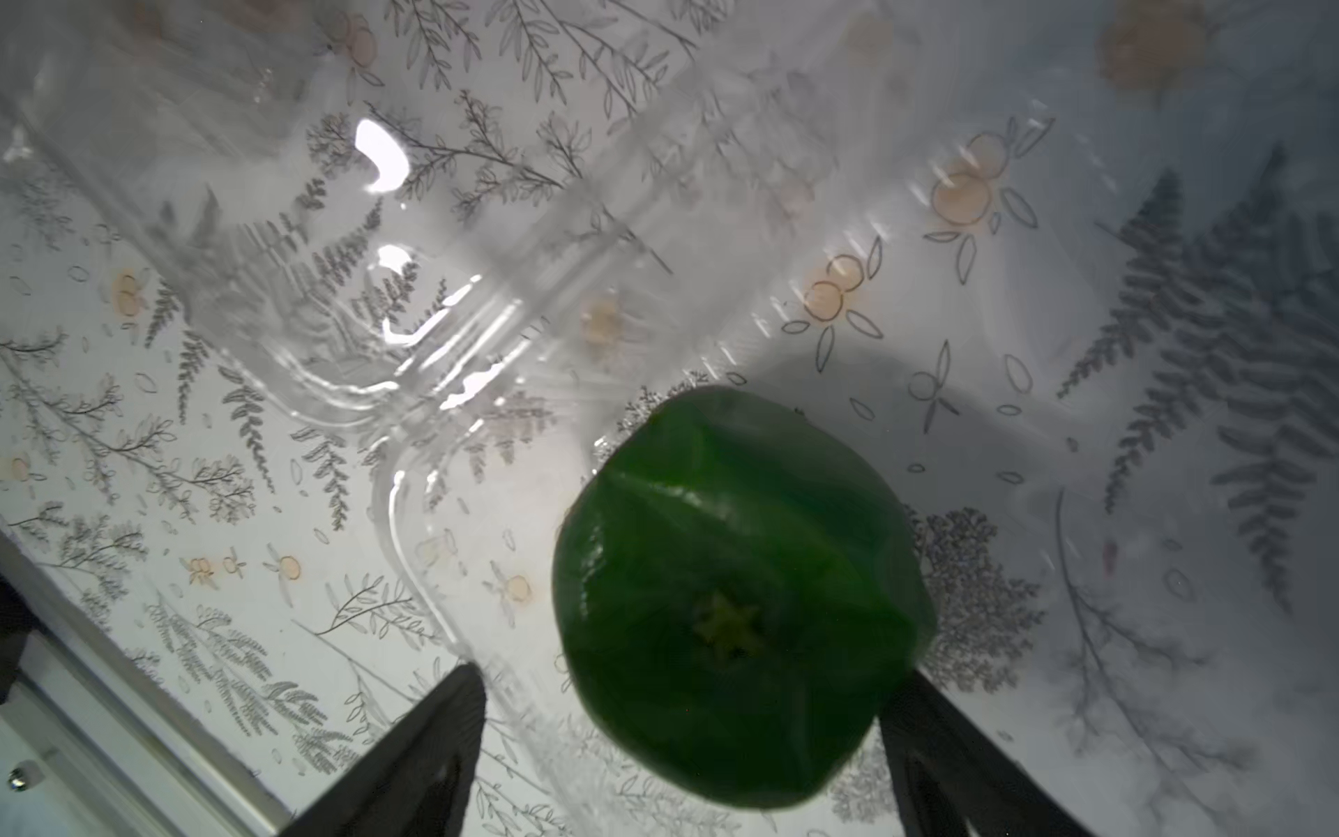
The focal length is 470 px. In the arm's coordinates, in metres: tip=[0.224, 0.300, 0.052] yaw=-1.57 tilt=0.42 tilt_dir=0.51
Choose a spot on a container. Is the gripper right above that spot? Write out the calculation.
Container: pixel (973, 224)
Where the gripper would land: (708, 597)
Error right in the picture ≈ 0.062 m
Error up in the picture ≈ 0.093 m
Picture right, in the arm's axes = (cos(yaw), sin(yaw)) = (cos(-1.57), sin(-1.57)) = (0.001, -1.000)
Picture up, in the arm's axes = (-sin(yaw), cos(yaw)) = (1.000, 0.001)
Move = error right × picture right + error up × picture up = 0.062 × (0.001, -1.000) + 0.093 × (1.000, 0.001) = (0.093, -0.062) m
Goal = tip + move = (0.224, 0.300) + (0.093, -0.062) = (0.317, 0.238) m
Distance to move = √(0.093² + (-0.062)²) = 0.112 m
Lined up (within 0.02 m)? 0.112 ≥ 0.02, so no
